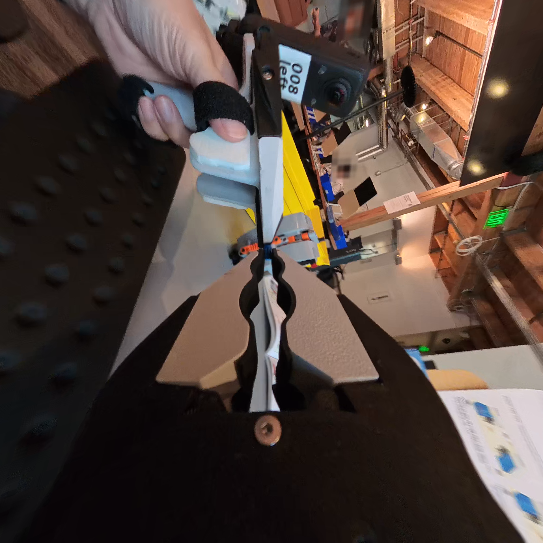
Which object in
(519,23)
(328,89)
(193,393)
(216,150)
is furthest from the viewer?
(519,23)

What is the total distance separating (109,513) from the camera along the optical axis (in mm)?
40

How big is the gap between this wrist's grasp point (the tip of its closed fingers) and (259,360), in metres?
0.22

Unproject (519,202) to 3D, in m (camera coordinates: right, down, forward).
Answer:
(3.621, -1.000, 3.321)

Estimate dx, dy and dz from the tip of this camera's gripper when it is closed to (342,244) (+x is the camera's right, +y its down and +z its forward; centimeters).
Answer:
(78.0, -28.4, 233.1)

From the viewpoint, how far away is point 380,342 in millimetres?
75

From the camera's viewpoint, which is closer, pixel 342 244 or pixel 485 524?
pixel 485 524

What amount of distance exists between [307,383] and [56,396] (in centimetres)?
11.7

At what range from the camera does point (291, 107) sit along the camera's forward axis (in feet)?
4.70

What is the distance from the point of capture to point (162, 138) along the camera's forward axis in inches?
6.90

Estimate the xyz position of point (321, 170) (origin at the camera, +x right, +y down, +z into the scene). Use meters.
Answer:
(0.708, -1.410, 3.195)

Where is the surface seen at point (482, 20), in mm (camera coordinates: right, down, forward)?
(2734, -3250, 2947)

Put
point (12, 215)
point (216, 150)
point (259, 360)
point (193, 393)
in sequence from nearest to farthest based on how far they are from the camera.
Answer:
point (193, 393) < point (12, 215) < point (216, 150) < point (259, 360)

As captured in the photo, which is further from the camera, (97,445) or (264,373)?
(264,373)

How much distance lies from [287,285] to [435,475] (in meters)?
0.07

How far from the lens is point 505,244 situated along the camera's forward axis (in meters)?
4.07

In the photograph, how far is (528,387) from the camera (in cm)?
316.9

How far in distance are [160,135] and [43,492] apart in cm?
20.8

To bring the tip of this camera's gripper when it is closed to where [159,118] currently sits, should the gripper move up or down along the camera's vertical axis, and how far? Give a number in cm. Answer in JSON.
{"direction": "up", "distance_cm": 9.4}

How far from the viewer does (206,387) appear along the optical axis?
63mm

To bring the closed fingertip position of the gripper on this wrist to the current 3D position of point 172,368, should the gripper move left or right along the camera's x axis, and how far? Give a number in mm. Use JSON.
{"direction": "left", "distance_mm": 28}

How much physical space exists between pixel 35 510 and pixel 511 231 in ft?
18.27

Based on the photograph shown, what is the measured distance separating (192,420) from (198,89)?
16.7cm

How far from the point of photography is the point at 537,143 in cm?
263.9

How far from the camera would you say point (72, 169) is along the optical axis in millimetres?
137

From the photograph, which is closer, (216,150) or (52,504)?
(52,504)

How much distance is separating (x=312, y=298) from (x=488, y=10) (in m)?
5.34
